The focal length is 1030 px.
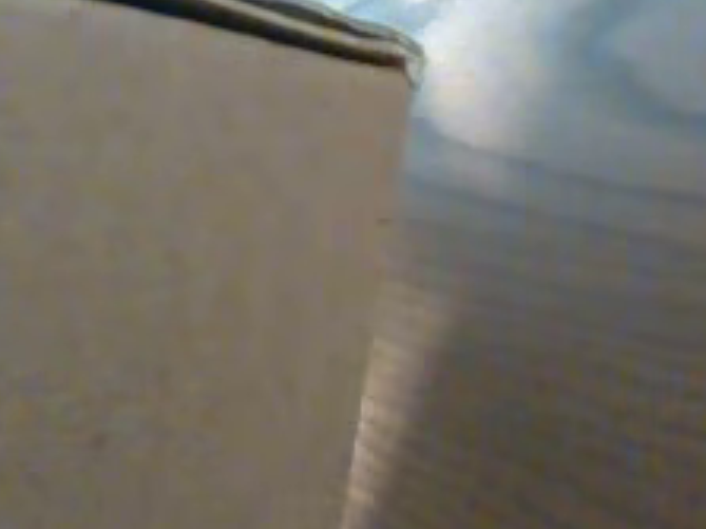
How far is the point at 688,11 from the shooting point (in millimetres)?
240

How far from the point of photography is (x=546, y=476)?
226 millimetres

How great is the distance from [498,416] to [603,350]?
35mm

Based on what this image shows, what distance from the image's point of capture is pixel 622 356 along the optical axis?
219 millimetres

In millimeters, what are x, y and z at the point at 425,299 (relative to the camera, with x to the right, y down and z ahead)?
(21, 10, 292)

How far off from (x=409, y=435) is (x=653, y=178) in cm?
9.5

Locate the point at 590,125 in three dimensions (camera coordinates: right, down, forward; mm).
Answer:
(60, -35, 256)

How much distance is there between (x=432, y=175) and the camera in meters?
0.312

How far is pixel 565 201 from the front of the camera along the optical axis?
25.4 cm

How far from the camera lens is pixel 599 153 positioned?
0.249m

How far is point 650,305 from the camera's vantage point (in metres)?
0.217

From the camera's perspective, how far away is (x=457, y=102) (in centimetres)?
31.4

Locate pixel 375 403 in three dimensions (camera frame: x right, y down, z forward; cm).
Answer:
(0.7, 4.0, 29.5)

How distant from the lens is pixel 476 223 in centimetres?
28.3
